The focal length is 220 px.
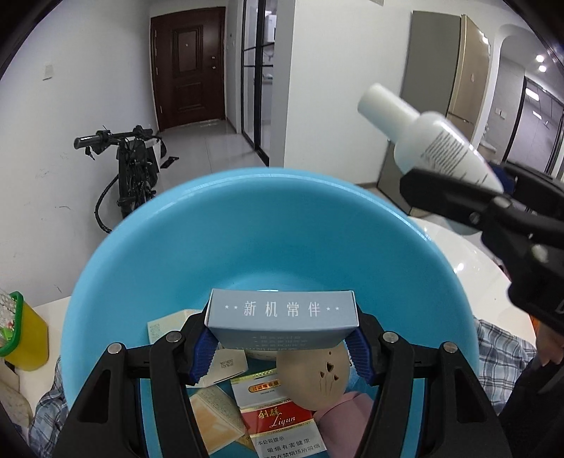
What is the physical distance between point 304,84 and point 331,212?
49.69 inches

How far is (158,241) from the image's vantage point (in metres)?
0.14

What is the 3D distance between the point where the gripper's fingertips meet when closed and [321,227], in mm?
81

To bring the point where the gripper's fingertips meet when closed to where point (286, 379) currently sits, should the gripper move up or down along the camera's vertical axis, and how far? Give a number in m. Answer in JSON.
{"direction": "down", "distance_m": 0.072}

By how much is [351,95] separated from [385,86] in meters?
0.33

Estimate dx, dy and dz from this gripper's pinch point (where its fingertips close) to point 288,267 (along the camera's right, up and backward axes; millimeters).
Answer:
(7, 4, -89)

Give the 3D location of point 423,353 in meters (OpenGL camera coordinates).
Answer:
(0.056, -0.046, -0.062)

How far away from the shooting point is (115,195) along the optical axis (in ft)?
4.15

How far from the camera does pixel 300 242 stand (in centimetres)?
20.1

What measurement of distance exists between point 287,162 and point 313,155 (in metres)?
0.20

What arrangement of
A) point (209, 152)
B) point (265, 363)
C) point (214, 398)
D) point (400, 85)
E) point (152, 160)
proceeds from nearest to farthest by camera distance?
point (214, 398)
point (265, 363)
point (400, 85)
point (152, 160)
point (209, 152)

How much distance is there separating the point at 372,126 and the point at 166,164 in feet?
6.90

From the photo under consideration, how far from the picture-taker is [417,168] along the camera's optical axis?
3.17 inches

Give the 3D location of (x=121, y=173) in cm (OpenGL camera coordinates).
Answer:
(-61.4, 24.6, -63.5)

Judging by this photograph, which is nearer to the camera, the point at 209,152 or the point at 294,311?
the point at 294,311

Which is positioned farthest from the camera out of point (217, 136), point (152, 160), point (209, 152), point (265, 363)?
point (217, 136)

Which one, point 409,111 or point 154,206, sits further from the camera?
point 154,206

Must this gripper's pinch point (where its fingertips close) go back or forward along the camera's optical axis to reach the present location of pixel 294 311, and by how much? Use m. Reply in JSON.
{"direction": "back", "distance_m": 0.047}

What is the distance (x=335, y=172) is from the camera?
5.405 ft

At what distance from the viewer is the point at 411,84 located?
109.3 cm

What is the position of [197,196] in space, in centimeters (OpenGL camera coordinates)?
(-6.4, 3.1, -15.4)

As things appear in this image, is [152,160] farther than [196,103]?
No

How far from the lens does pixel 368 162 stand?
1.68 meters

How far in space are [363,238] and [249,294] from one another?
12.9 cm

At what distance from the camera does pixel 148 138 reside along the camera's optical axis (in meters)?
0.72

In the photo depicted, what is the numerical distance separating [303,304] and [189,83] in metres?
3.94

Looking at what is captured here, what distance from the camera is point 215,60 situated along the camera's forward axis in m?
2.51
